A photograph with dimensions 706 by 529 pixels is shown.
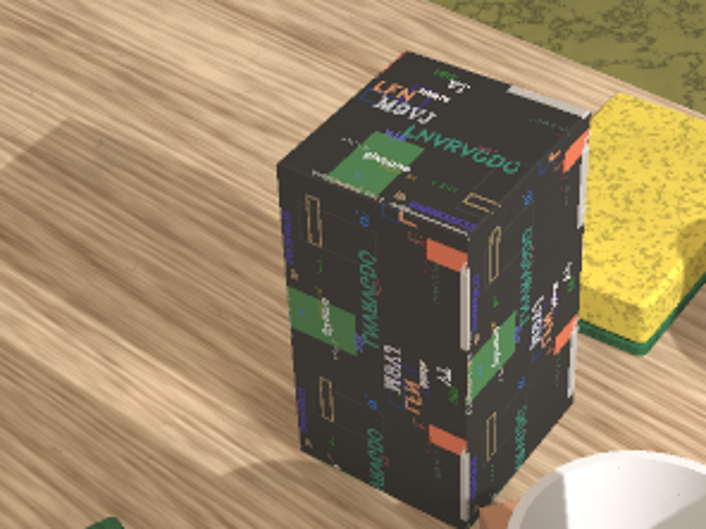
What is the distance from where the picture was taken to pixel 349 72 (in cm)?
77.3

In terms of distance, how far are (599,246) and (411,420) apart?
0.409ft

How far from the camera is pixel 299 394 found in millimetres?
577

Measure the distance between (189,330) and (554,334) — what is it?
150 millimetres

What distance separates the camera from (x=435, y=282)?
50.3cm

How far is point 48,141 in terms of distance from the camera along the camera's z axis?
29.24 inches

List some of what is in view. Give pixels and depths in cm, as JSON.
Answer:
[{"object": "box", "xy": [435, 282], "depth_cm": 50.3}]

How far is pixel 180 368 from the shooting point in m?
0.631

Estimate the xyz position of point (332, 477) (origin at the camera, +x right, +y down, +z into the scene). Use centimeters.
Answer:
(-0.7, 7.3, 58.8)

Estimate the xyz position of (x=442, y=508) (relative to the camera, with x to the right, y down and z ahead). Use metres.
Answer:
(0.029, 0.080, 0.566)

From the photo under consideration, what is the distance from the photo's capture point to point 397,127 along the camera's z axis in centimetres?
52.4

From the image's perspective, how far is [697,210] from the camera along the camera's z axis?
64.7cm

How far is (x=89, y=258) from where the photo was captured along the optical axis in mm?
681
